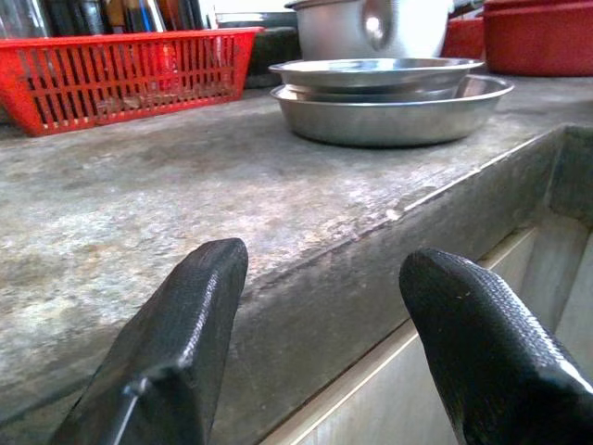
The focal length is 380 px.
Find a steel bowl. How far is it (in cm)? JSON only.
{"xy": [394, 124], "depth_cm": 24.0}
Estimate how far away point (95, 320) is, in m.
0.114
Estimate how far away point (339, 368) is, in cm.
18.4
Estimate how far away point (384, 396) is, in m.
0.229
